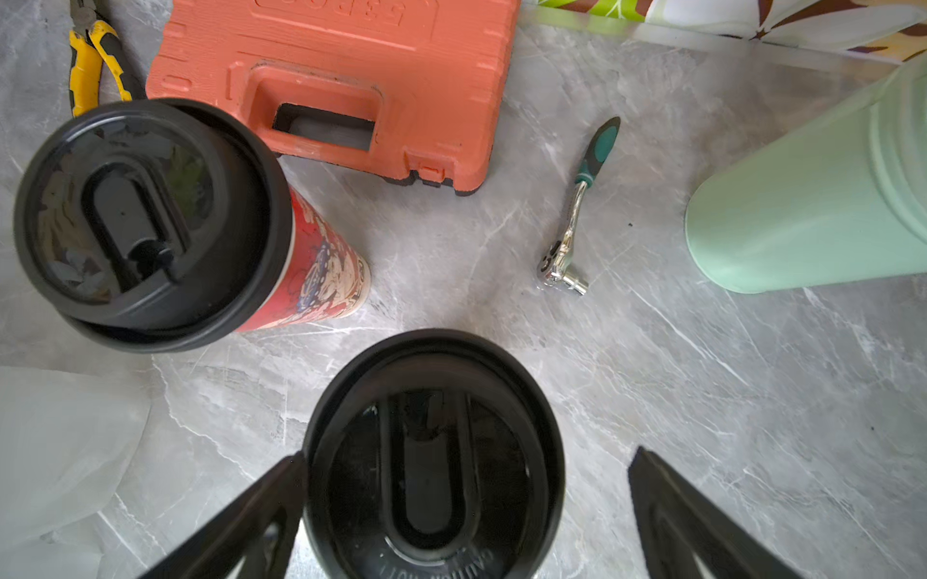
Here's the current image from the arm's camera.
Measure the sideways offset of the black lid at column 149, row 222 from the jaws. (Unit: metres)
Lining my fingers up with the black lid at column 149, row 222 takes a sideways move of 0.100 metres left.
I need to know whether the mint-green cup is less than 0.1 metres from the hand's fingertips. Reply YES or NO.
NO
how far is the black lid at column 149, row 222 in front of gripper along the direction its pointing
(Unit: metres)
The approach-axis offset between the TCP and the black lid at column 149, row 222 is 0.038 metres.
